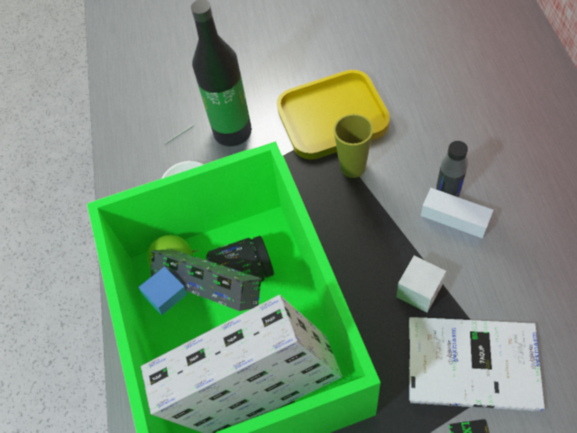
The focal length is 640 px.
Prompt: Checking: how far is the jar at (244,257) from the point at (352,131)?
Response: 29.8 centimeters

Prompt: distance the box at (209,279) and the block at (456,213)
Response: 42.8 centimeters

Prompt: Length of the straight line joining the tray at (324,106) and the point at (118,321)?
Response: 58.8 centimeters

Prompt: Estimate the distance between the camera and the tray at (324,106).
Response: 122.6 centimeters

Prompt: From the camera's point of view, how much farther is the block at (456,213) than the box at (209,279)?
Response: 16.3 centimeters

